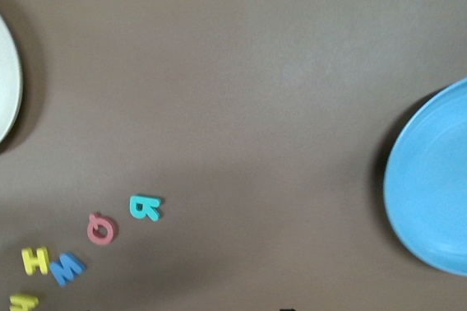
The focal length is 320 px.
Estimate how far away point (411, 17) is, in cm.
29.6
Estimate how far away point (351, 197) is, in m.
0.34
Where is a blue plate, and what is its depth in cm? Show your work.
Location: (427, 168)
Edge pixels: (426, 104), (426, 262)
Size in pixels = 262 - 104 = 158 px
Actual size ≈ 15.6 cm
Depth = focal length · actual size / size in pixels = 320 · 15.6 / 158 = 31.6 cm
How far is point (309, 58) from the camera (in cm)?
31.4
